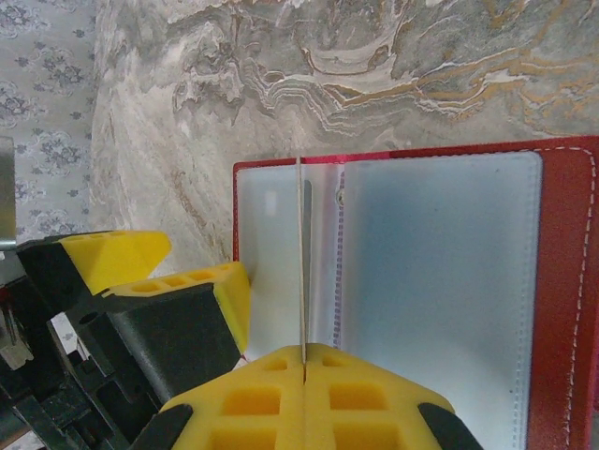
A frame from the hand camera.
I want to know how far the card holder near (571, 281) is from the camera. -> Maybe 8.6 cm.
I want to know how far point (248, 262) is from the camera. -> Maybe 18.7 cm.
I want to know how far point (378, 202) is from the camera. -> Maybe 12.7 cm.
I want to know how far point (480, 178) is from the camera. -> Maybe 10.1 cm.
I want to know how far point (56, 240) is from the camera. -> Maybe 21.5 cm.
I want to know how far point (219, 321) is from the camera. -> Maybe 14.5 cm.
